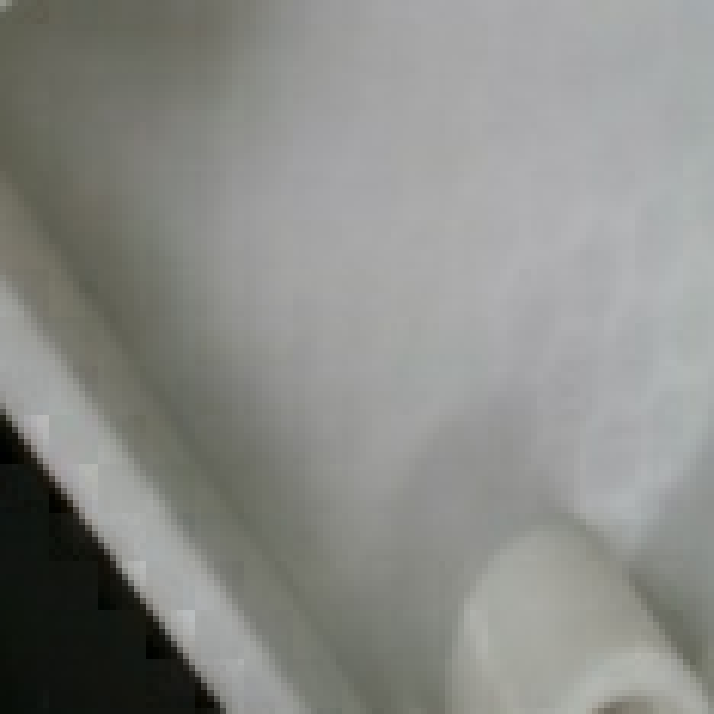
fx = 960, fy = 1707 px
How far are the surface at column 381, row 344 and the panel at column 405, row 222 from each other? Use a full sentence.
The real-world distance between the surface at column 381, row 344 and the panel at column 405, row 222 is approximately 1.1 centimetres.
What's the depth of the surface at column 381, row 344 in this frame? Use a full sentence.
Relative to the camera, the surface at column 381, row 344 sits at a depth of 14.1 centimetres.
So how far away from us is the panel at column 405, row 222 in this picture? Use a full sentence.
The photo places the panel at column 405, row 222 at a depth of 13.9 centimetres.
